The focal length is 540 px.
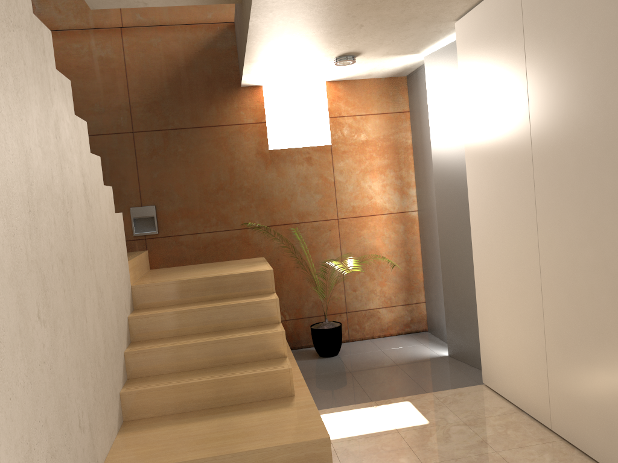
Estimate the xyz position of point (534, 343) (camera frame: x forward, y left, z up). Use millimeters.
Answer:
(3028, -1275, -633)

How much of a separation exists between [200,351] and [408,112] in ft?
10.1

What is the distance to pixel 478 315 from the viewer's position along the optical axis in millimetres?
3696

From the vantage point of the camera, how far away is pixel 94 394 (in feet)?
8.78

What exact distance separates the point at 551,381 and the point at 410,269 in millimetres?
2458

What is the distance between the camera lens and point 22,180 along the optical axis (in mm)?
2016

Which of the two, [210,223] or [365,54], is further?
[210,223]

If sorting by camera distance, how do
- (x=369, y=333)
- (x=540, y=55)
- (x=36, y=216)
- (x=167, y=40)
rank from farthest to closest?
1. (x=369, y=333)
2. (x=167, y=40)
3. (x=540, y=55)
4. (x=36, y=216)

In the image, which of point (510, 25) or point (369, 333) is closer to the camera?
point (510, 25)

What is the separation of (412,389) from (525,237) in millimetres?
1466

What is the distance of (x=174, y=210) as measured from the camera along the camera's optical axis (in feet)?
16.1

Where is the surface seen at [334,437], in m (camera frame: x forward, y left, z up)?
(3.14, -0.15, -1.21)

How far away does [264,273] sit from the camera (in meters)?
4.07

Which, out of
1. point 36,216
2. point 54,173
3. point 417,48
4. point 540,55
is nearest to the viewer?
point 36,216

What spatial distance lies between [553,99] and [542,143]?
24 cm

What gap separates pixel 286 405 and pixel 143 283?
4.92ft

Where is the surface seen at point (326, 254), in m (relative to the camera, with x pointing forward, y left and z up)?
(5.16, -0.17, -0.22)

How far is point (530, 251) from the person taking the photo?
2.97 m

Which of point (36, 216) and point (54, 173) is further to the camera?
point (54, 173)

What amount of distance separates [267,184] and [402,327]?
1.94m

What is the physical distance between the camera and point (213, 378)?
10.9ft

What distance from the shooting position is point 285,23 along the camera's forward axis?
3297 millimetres

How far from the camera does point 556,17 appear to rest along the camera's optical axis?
254 cm
